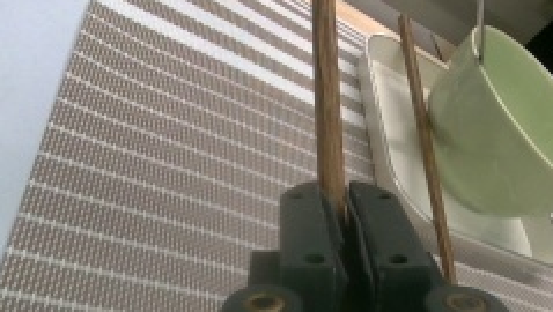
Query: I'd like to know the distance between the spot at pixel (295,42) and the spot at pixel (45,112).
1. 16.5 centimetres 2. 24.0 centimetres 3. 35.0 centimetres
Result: 1. 16.5 centimetres
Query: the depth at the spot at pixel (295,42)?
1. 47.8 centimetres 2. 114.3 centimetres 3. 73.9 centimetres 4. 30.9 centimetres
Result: 4. 30.9 centimetres
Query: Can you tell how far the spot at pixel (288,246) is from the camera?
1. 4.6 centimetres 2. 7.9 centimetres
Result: 2. 7.9 centimetres
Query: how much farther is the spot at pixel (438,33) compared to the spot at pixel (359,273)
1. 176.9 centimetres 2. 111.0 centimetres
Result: 1. 176.9 centimetres
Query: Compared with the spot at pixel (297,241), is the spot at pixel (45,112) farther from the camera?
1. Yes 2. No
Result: 1. Yes
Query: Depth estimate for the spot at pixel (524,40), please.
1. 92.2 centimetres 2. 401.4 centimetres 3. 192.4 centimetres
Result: 3. 192.4 centimetres
